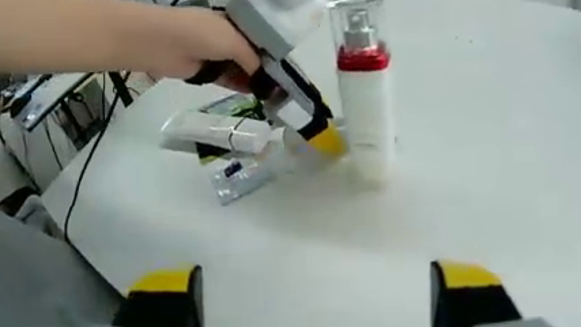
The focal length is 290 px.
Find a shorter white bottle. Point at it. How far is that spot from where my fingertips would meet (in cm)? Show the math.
Where the fingertips would meet: at (339, 256), depth ~ 12.8 cm
Shorter white bottle: at (362, 49), depth ~ 19.0 cm
Forward = object depth - fingertip depth = 19.0 - 12.8 = 6.2 cm
Right of the fingertips ~ 2.1 cm
Down from the fingertips ~ -11.8 cm
Straight-line distance = sqrt(forward**2 + right**2 + down**2) = sqrt(6.2**2 + 2.1**2 + (-11.8)**2) = 13.5 cm
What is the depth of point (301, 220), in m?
0.252
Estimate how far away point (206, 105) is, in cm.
46.0
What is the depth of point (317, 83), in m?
0.448
